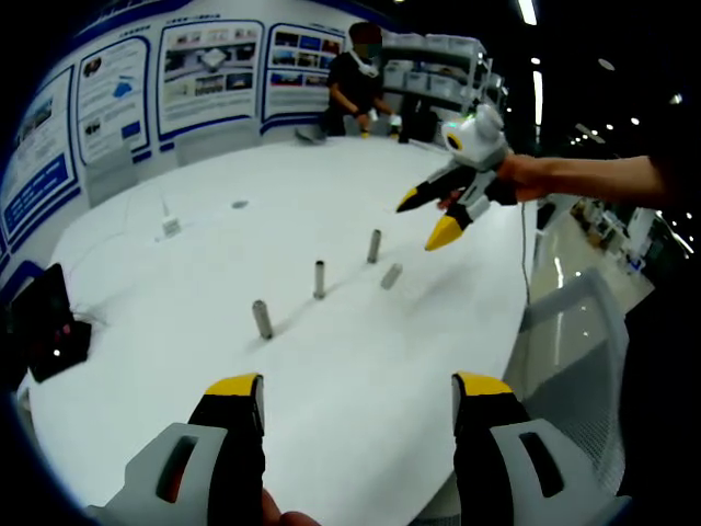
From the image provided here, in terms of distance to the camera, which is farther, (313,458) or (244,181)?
(244,181)

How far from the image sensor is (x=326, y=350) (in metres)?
0.252

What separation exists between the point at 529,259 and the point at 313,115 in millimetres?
2563

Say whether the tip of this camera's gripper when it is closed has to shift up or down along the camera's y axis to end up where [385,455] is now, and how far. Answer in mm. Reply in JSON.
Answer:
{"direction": "down", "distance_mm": 119}

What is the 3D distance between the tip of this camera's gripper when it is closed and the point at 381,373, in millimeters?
138

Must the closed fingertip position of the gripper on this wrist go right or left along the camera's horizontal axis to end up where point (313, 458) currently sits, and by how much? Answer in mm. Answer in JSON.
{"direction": "left", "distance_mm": 41}

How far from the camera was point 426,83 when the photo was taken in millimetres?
1836

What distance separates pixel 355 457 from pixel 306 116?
2.725 m

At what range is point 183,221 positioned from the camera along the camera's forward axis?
409 mm

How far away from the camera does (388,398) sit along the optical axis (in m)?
0.215

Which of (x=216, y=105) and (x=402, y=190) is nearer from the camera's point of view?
(x=402, y=190)

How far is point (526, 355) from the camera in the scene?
0.289 m

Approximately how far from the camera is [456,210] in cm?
24.5

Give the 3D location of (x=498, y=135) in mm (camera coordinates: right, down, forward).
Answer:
(175, -162, 208)

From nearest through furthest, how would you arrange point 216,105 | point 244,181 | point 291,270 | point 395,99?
point 291,270 → point 244,181 → point 216,105 → point 395,99

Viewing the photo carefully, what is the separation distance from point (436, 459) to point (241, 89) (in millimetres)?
2442

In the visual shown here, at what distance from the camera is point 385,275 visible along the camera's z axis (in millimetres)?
352

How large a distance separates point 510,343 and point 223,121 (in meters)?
2.346

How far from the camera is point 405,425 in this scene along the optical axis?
0.193 metres

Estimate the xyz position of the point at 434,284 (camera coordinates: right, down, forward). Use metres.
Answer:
(0.129, 0.025, 0.358)

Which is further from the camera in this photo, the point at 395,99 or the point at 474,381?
the point at 395,99

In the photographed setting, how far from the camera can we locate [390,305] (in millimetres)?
315

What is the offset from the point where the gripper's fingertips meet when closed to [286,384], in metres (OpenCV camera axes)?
(-0.074, 0.062, 0.099)

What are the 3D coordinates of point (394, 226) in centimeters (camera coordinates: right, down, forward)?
(8.6, -8.9, 48.0)

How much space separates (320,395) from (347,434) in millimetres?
50

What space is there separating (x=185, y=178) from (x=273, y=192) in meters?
0.410

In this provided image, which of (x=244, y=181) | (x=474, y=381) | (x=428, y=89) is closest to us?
(x=474, y=381)
